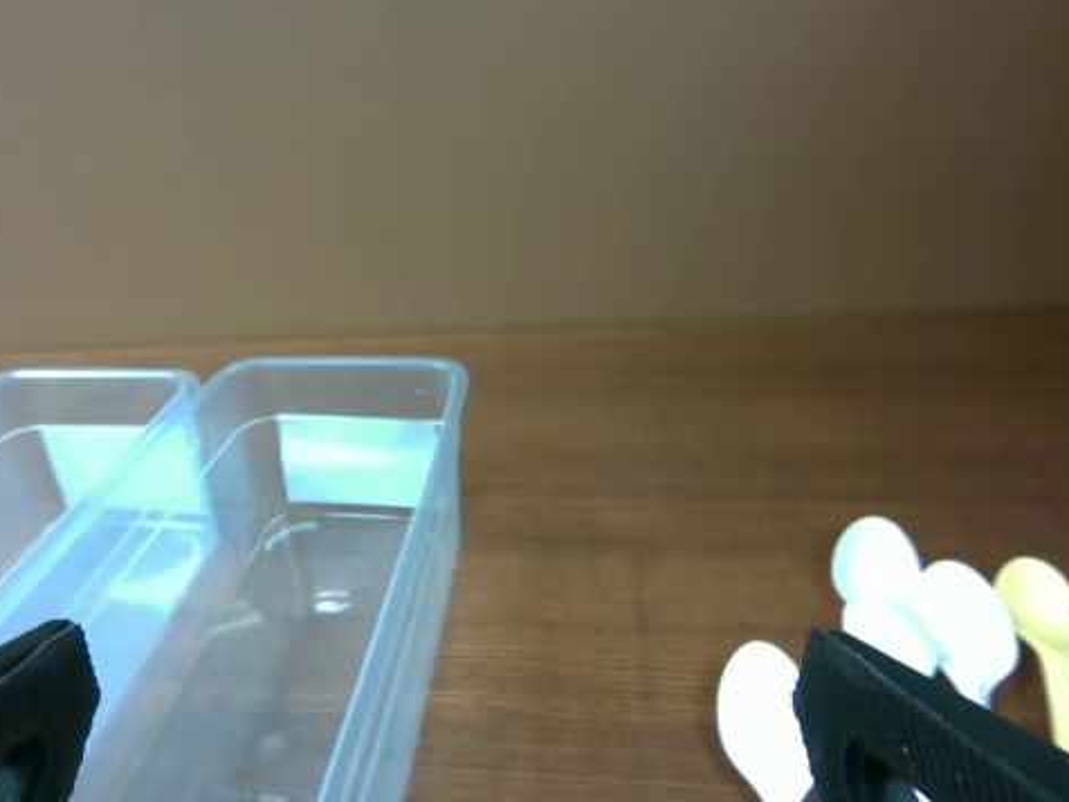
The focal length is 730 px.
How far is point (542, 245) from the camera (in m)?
0.598
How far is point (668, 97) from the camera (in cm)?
53.2
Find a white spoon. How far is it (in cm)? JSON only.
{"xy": [962, 612], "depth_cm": 31.1}
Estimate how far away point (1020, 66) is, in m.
0.505
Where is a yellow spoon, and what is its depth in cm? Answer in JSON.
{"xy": [1031, 587], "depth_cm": 31.8}
